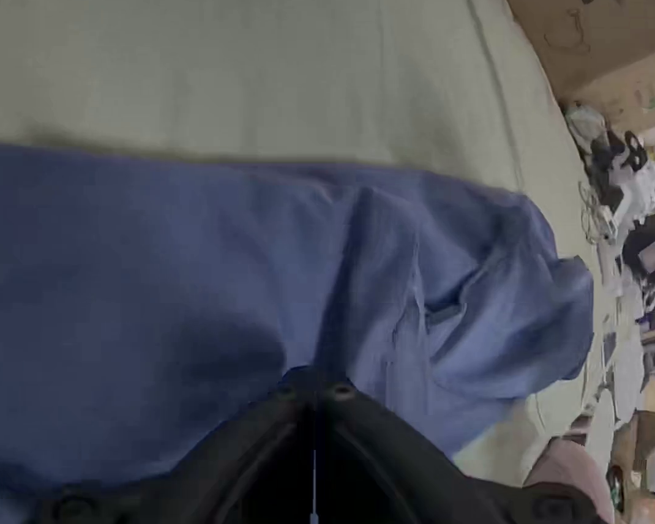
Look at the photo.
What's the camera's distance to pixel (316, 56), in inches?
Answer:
7.8
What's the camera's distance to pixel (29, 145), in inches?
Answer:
3.8
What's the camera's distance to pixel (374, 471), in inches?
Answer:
2.6
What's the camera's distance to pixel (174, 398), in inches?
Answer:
4.6
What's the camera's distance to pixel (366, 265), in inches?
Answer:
6.8
